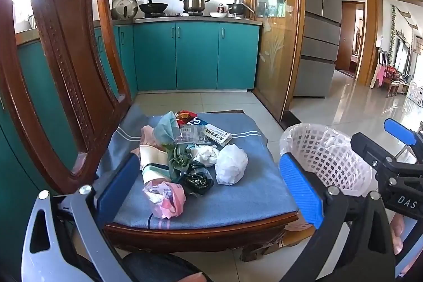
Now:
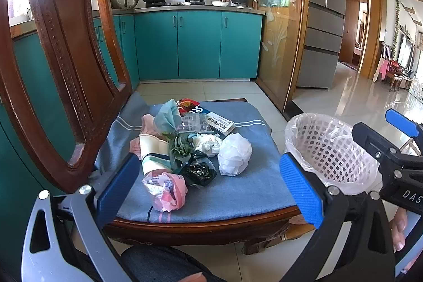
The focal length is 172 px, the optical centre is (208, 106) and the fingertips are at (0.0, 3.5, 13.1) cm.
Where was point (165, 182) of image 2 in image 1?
[164, 190]
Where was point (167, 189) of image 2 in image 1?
[167, 197]
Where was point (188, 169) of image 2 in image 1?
[186, 179]
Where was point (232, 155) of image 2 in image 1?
[228, 165]
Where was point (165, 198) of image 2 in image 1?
[165, 205]
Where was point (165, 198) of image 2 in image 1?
[164, 205]
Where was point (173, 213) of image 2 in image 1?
[172, 220]
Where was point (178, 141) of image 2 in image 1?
[177, 151]
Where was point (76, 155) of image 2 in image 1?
[78, 164]
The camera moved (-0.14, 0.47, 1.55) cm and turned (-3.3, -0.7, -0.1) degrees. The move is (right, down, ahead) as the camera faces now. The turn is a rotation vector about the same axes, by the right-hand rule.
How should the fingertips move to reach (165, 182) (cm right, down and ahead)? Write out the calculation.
In image 1: (164, 190)
Lens distortion: too large to triangulate
Estimated depth ≈ 24.9 cm
Right of the camera ≈ -6.9 cm
Down from the camera ≈ 12.0 cm
Offset = (right, down, depth) - fingertips = (-6.9, 12.0, 24.9) - (0.0, 3.5, 13.1) = (-6.9, 8.5, 11.8) cm
Would closing now pinch that exact spot? no
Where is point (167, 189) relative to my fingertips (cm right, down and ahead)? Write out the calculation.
In image 1: (167, 197)
Lens distortion: too large to triangulate
Estimated depth ≈ 22.4 cm
Right of the camera ≈ -6.0 cm
Down from the camera ≈ 12.1 cm
Offset = (right, down, depth) - fingertips = (-6.0, 12.1, 22.4) - (0.0, 3.5, 13.1) = (-6.0, 8.6, 9.3) cm
Would closing now pinch that exact spot? no
